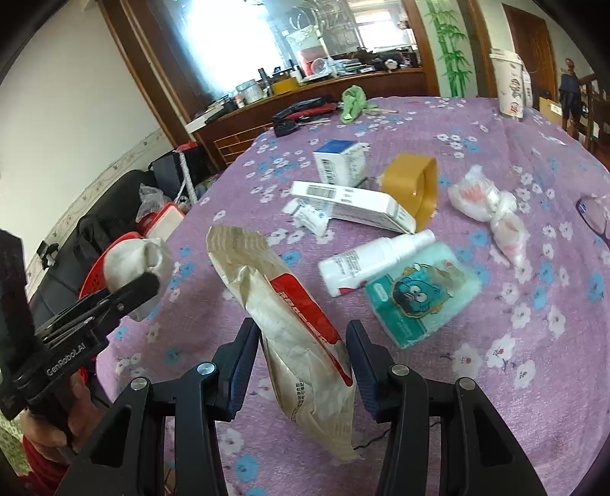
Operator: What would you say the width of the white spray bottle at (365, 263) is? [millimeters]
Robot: I'd put it at 27 mm.
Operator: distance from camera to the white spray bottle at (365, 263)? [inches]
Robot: Roughly 6.6 in from the viewpoint.
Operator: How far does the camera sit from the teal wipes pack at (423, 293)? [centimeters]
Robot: It's about 14.2 cm away.
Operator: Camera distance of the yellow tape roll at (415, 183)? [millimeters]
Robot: Depth: 157 mm.
